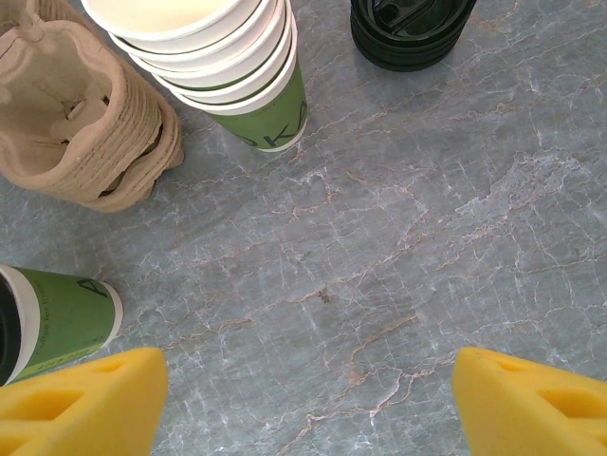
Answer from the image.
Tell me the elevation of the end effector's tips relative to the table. 20.2 centimeters
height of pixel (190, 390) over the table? 0.0 centimeters
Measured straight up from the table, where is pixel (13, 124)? 9.5 centimeters
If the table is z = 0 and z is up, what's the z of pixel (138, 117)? 9.4 centimeters
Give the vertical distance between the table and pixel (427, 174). 0.0 centimeters
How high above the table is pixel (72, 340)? 6.5 centimeters
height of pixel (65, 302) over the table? 7.2 centimeters
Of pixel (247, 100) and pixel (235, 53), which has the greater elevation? pixel (235, 53)
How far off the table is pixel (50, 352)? 8.2 centimeters
